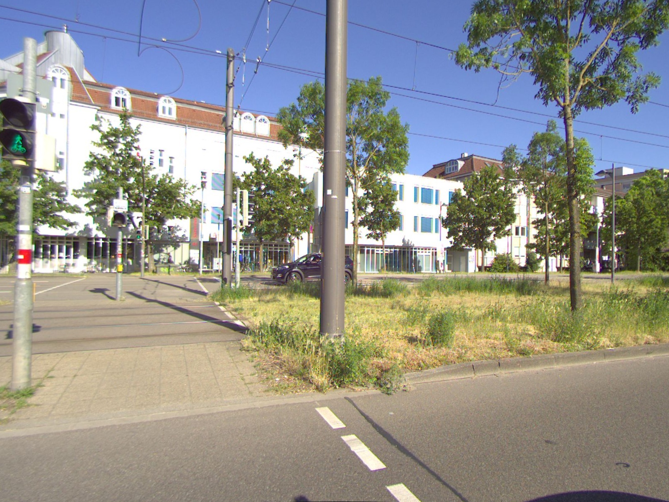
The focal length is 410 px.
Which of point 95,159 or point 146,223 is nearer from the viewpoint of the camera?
point 146,223

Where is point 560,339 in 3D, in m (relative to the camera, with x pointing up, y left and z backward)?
(-1.30, -3.47, -6.25)

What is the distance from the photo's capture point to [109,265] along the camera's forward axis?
37.4 metres

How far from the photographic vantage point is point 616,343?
20.9ft

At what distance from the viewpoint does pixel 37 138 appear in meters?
4.45

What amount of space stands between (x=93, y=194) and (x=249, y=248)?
785 inches

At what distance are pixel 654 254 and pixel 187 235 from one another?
177 feet

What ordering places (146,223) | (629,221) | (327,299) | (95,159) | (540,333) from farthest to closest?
(629,221) > (95,159) > (146,223) > (540,333) > (327,299)

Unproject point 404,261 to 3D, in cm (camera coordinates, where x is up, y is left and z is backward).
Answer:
(-118, -812, -4779)

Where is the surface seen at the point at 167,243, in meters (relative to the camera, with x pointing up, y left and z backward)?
(0.67, 15.95, -39.68)

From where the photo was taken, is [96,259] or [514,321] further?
[96,259]

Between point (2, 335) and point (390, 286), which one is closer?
point (2, 335)

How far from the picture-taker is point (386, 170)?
16180 mm

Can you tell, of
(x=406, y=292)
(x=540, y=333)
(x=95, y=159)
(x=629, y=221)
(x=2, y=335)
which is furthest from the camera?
(x=629, y=221)

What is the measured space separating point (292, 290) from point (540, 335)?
866cm

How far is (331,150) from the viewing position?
210 inches

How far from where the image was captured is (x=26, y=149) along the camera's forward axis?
13.3 ft

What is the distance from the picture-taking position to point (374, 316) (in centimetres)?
826

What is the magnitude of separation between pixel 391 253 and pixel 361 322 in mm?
39326

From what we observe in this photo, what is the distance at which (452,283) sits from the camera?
16493mm

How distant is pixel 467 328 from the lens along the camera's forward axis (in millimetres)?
7179

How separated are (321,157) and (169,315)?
573cm

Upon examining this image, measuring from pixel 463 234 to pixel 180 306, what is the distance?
32.3 meters
